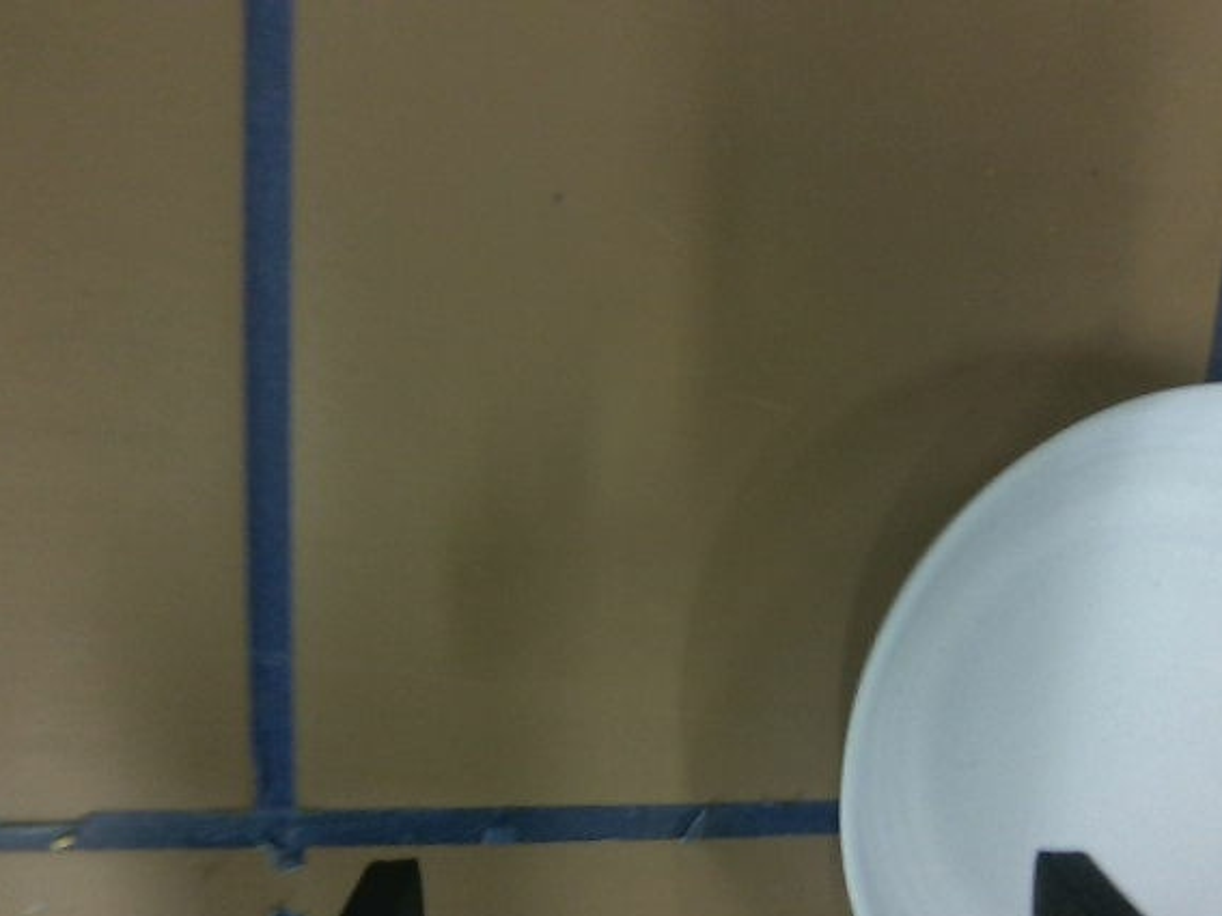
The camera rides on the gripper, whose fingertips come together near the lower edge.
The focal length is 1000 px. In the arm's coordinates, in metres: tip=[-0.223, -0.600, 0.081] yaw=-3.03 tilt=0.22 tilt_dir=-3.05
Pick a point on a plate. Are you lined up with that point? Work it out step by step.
Plate: pixel (1093, 677)
Spot straight below the gripper: (614, 708)
Gap right in the picture ≈ 0.132 m
Gap up in the picture ≈ -0.002 m
Picture right, in the arm's axes = (cos(yaw), sin(yaw)) = (cos(-3.03), sin(-3.03)) = (-0.994, -0.111)
Picture up, in the arm's axes = (-sin(yaw), cos(yaw)) = (0.111, -0.994)
Move = gap right × picture right + gap up × picture up = 0.132 × (-0.994, -0.111) + (-0.002) × (0.111, -0.994) = (-0.131, -0.013) m
Goal = tip + move = (-0.223, -0.600) + (-0.131, -0.013) = (-0.354, -0.613) m
Length of the move = √((-0.131)² + (-0.013)²) = 0.132 m
Lined up (within 0.02 m)? 0.132 ≥ 0.02, so no
